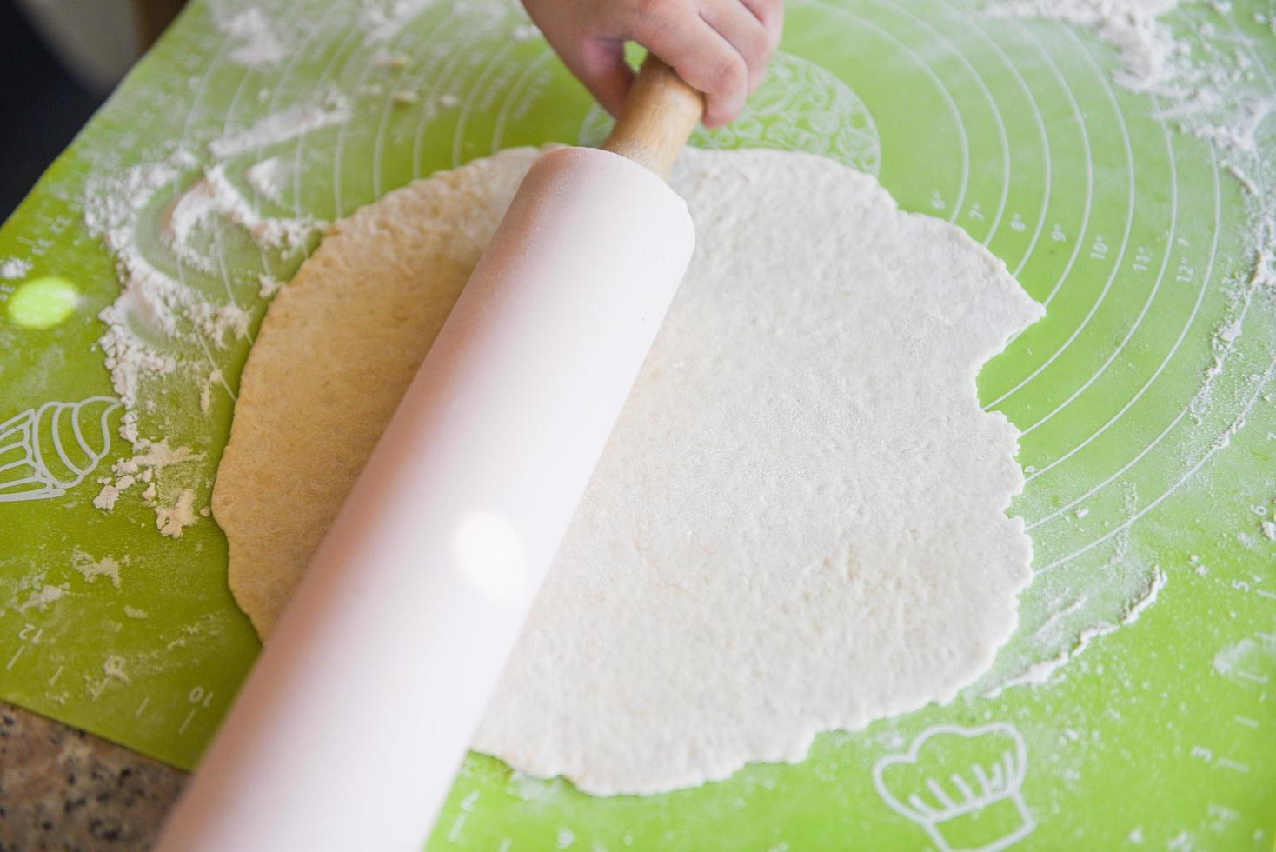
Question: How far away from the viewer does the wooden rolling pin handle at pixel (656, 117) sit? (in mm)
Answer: 444 millimeters

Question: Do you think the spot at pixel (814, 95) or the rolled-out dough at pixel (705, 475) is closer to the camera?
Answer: the rolled-out dough at pixel (705, 475)

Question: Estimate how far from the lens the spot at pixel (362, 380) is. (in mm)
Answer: 445 millimeters

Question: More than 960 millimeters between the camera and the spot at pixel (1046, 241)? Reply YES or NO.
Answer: NO

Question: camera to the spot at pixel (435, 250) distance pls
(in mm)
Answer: 475 millimeters

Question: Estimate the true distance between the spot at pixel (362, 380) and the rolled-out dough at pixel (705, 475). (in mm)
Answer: 113 millimeters

